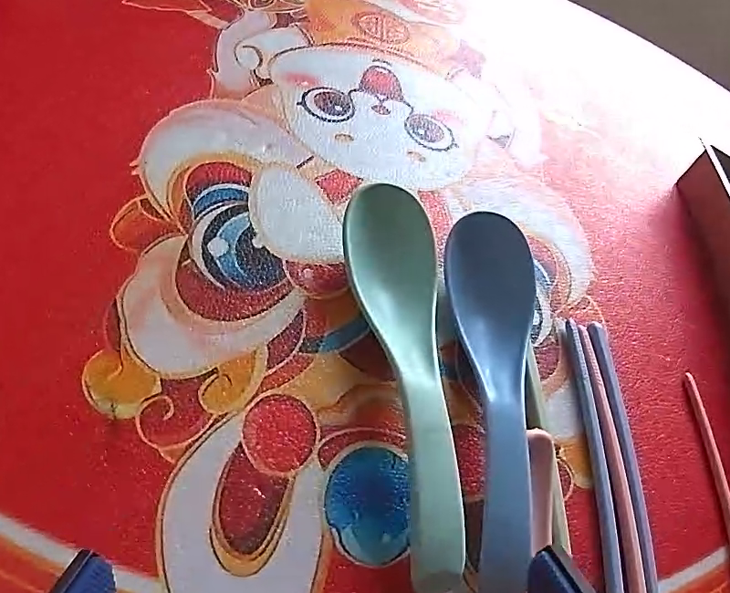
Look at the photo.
the spot at pixel <58, 157> z distance from camera ... 8.4 inches
the spot at pixel <172, 306>/the spot at pixel <37, 45> closer to camera ... the spot at pixel <172, 306>
far object the spot at pixel <518, 124> vs the spot at pixel <241, 378> ... the spot at pixel <518, 124>
line length the spot at pixel <241, 378> to the spot at pixel <172, 306> ... 1.4 inches
true distance the spot at pixel <37, 45> to the spot at pixel <151, 234> ... 6.5 inches
distance camera to the spot at pixel <78, 270> ... 7.3 inches
the spot at pixel <151, 234> z-depth ... 8.0 inches
